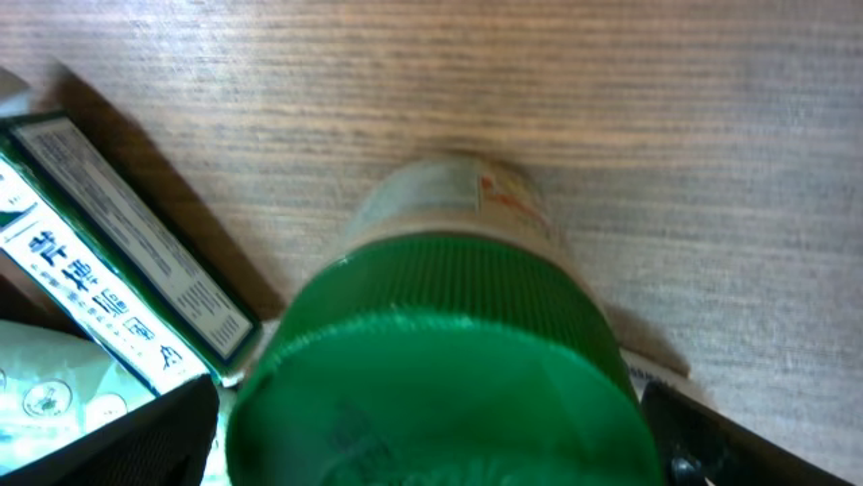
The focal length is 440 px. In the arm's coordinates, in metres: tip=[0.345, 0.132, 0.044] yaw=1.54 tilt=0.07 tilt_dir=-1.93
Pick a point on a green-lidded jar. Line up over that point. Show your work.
Green-lidded jar: pixel (438, 378)
Where the gripper would land: (439, 277)
Gap right in the picture ≈ 0.004 m
Gap up in the picture ≈ 0.030 m (measured parallel to the ground, though from here the point appears below the landing spot)
Picture right, in the arm's axes = (cos(yaw), sin(yaw)) = (cos(1.54), sin(1.54)) = (0.031, 1.000)
Picture up, in the arm's axes = (-sin(yaw), cos(yaw)) = (-1.000, 0.031)
Move = gap right * picture right + gap up * picture up = 0.004 * (0.031, 1.000) + 0.030 * (-1.000, 0.031) = (-0.030, 0.005) m
Goal = tip + move = (0.345, 0.132) + (-0.030, 0.005) = (0.315, 0.137) m
Length of the move = sqrt((-0.030)^2 + 0.005^2) = 0.030 m
Lined up to begin with (within 0.02 m)? 0.030 >= 0.02, so no
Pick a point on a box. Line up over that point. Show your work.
Box: pixel (85, 236)
Where the gripper would land: (439, 277)
Gap right in the picture ≈ -0.098 m
Gap up in the picture ≈ 0.023 m
Picture right, in the arm's axes = (cos(yaw), sin(yaw)) = (cos(1.54), sin(1.54)) = (0.031, 1.000)
Picture up, in the arm's axes = (-sin(yaw), cos(yaw)) = (-1.000, 0.031)
Move = gap right * picture right + gap up * picture up = -0.098 * (0.031, 1.000) + 0.023 * (-1.000, 0.031) = (-0.026, -0.097) m
Goal = tip + move = (0.345, 0.132) + (-0.026, -0.097) = (0.319, 0.035) m
Length of the move = sqrt((-0.026)^2 + (-0.097)^2) = 0.100 m
Lined up to begin with (within 0.02 m)? 0.100 >= 0.02, so no
